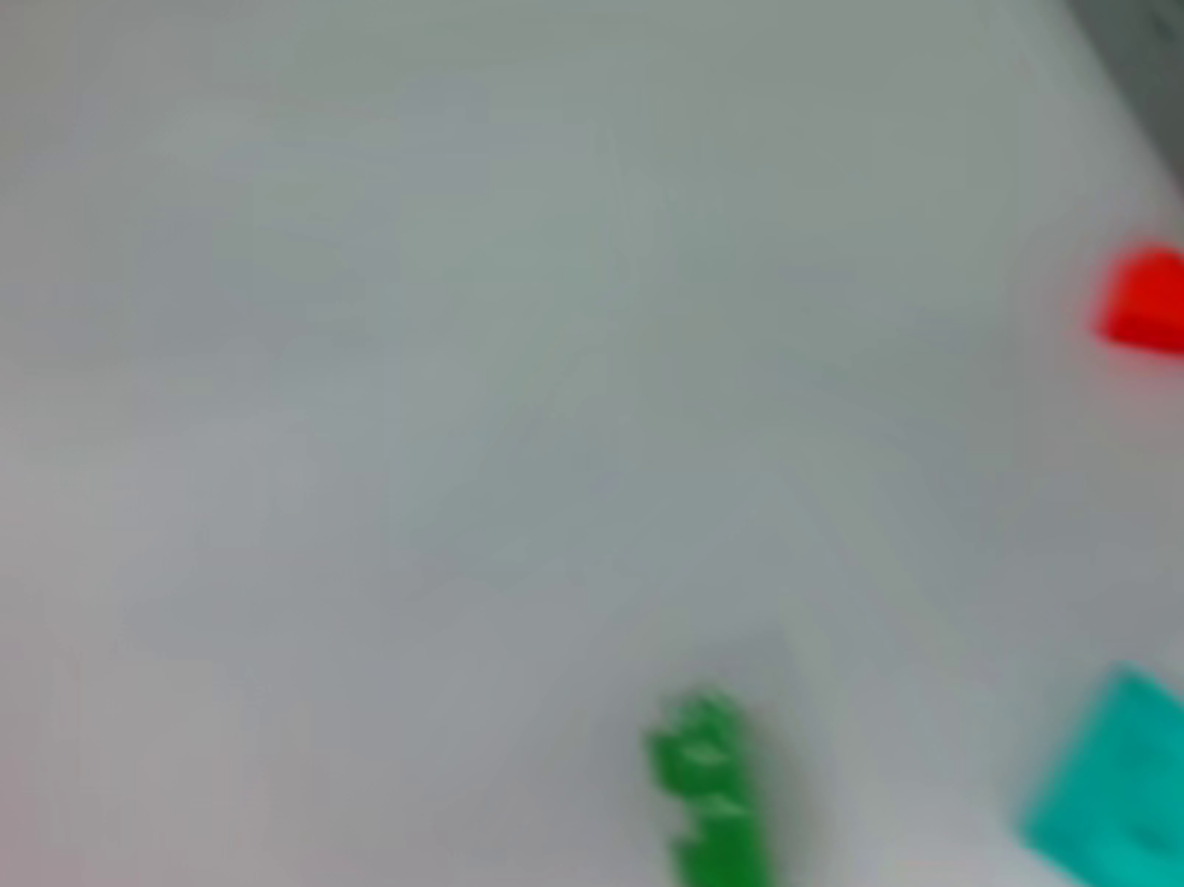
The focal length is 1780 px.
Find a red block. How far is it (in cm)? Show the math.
Pixel: (1156, 302)
Endpoints: (1154, 351), (1174, 250)
Span in pixels = √((1174 - 1154)² + (351 - 250)²) = 103 px
Actual span ≈ 1.9 cm
Distance = focal length · actual span / span in pixels = 1780 · 1.9 / 103 = 32.8 cm
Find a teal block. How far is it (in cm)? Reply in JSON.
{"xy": [1156, 805], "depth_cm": 28.7}
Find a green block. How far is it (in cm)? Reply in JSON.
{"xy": [708, 838], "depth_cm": 28.9}
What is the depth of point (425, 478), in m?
0.318
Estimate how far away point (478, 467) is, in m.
0.319
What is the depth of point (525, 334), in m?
0.328
